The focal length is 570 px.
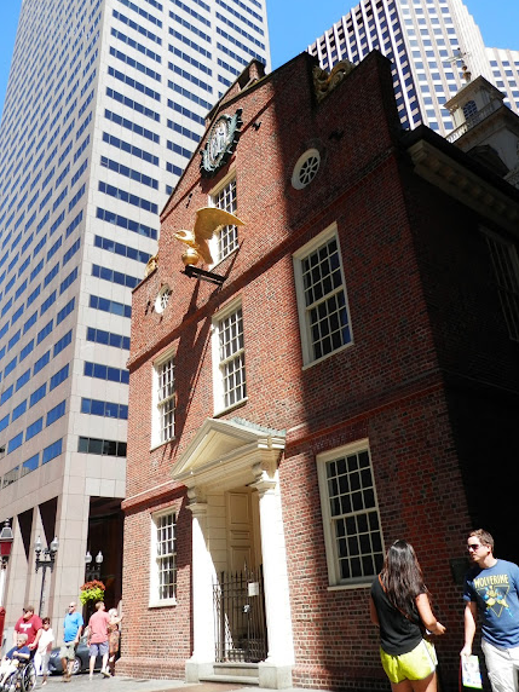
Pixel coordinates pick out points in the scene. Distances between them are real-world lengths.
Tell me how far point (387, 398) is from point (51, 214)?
4847cm

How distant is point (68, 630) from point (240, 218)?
37.2ft

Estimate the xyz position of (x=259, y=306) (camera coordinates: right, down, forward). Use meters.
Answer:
(0.00, -0.89, 12.80)

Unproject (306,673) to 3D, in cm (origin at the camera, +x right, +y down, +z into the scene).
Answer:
(79, 545, 952)

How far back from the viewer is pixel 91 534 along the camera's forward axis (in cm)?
4159

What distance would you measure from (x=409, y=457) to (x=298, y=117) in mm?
8317

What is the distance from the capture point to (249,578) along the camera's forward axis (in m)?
12.1

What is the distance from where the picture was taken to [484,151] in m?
22.8

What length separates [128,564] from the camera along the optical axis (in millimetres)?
15268

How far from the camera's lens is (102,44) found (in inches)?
2114

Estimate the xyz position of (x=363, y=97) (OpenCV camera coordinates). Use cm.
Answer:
(206, -492, 1121)

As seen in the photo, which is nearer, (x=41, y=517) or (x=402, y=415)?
(x=402, y=415)

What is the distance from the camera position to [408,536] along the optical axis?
8.41 m

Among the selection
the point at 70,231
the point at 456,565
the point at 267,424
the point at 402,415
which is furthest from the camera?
the point at 70,231

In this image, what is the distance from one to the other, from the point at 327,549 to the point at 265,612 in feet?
6.87

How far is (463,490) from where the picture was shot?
7906mm

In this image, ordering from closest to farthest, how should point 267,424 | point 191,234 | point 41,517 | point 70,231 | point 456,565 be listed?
point 456,565, point 267,424, point 191,234, point 41,517, point 70,231

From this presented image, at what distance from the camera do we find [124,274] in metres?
43.7

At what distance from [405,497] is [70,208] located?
44527mm

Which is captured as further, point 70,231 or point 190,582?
point 70,231

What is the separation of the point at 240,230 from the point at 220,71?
62384 mm

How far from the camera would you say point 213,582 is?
1237cm

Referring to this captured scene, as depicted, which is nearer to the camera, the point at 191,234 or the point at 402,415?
the point at 402,415
